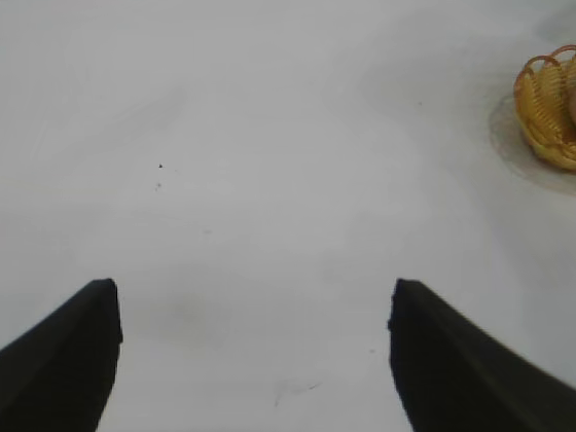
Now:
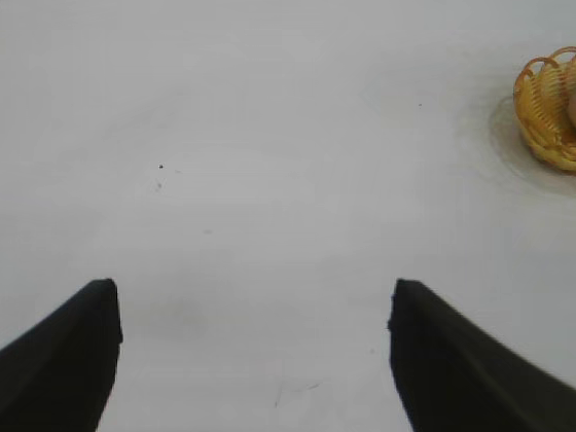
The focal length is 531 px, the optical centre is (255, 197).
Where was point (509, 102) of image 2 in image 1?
[510, 101]
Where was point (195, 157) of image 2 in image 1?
[195, 157]
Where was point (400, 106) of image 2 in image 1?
[400, 105]
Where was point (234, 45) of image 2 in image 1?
[233, 44]
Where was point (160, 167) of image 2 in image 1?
[160, 166]
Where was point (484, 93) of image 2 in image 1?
[485, 91]
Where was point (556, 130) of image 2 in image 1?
[557, 128]
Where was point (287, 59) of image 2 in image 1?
[287, 58]
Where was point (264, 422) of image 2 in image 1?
[264, 422]
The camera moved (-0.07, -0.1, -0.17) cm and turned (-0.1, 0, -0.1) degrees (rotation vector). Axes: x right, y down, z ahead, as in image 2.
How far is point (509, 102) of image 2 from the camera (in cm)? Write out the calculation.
Same point in image 1: (510, 101)
Lens distortion: small
With the camera's turn undone = (510, 101) rotated by (0.1, 0, 0.1) degrees = (510, 100)
Shift in y = 100 − 102 = -2 px, too small to triangulate
Depth ≈ 46.7 cm
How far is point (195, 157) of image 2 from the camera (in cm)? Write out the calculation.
Same point in image 1: (195, 157)
Lens distortion: small
With the camera's turn undone = (195, 157) rotated by (0.1, 0, 0.1) degrees = (195, 156)
Shift in y = 156 − 157 = -1 px, too small to triangulate
Depth ≈ 43.5 cm
